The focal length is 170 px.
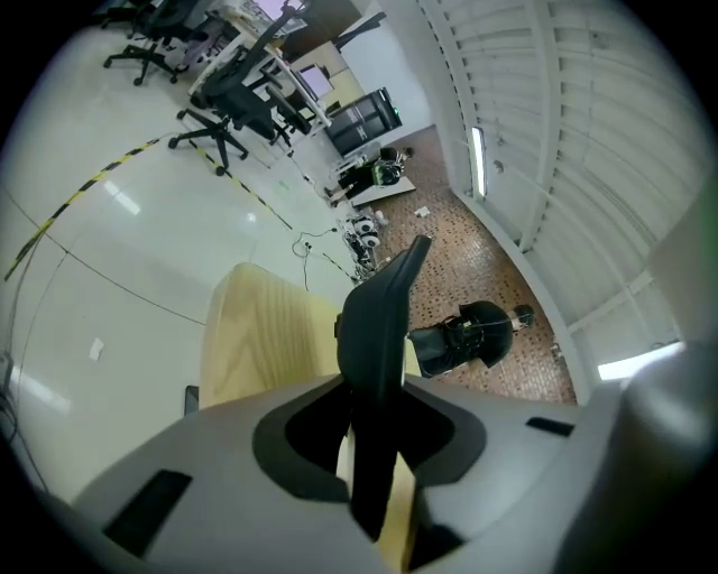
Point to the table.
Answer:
[259, 338]

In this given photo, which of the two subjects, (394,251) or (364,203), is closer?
(394,251)

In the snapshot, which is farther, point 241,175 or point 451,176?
point 451,176

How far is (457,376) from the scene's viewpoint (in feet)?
6.737

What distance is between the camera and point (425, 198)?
380.7cm

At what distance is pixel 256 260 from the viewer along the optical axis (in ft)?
3.192

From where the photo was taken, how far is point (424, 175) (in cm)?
420.5

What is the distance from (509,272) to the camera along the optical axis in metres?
2.264

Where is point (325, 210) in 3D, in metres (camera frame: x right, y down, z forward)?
(-0.535, -1.187, 2.387)

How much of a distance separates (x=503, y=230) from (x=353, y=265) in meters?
2.896

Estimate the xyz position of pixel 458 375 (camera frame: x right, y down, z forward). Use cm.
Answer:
(135.9, 121.3, 205.3)

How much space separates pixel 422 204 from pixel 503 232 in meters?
1.962

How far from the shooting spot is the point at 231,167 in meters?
0.937

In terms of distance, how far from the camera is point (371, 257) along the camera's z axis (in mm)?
3802

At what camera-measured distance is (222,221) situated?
80.9cm

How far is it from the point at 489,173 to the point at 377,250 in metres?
2.779

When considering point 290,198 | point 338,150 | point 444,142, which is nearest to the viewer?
point 290,198

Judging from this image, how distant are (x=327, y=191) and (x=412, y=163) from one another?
3950 millimetres
